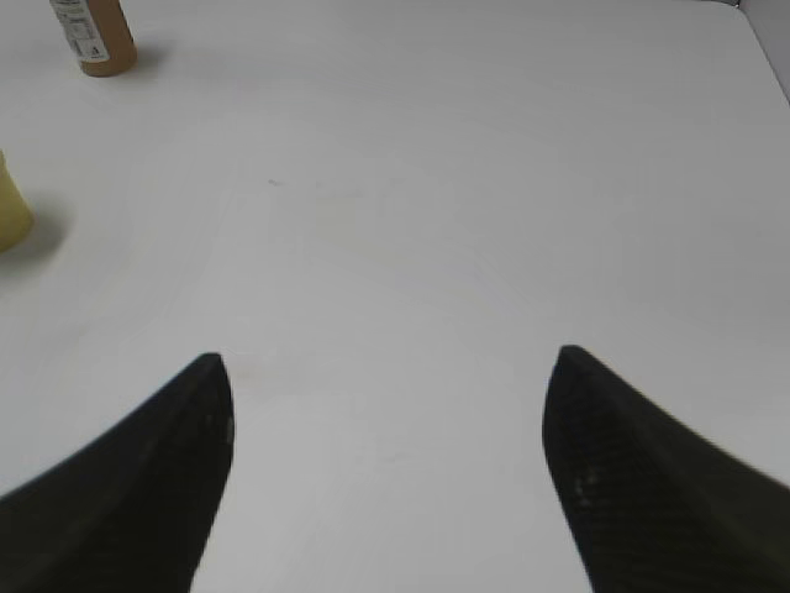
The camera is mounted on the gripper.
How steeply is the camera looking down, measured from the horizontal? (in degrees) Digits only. 55
